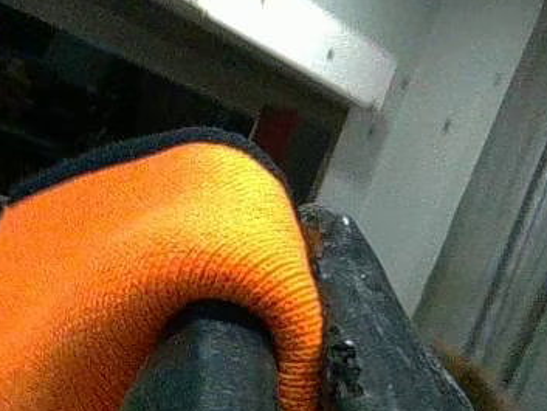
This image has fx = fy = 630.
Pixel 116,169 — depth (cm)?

11 centimetres, roughly.

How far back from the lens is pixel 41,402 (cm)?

It's 8 centimetres away.

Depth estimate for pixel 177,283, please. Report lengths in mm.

I'd estimate 69 millimetres.

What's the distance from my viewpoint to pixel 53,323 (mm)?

That's 77 millimetres.

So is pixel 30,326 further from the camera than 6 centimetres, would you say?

yes

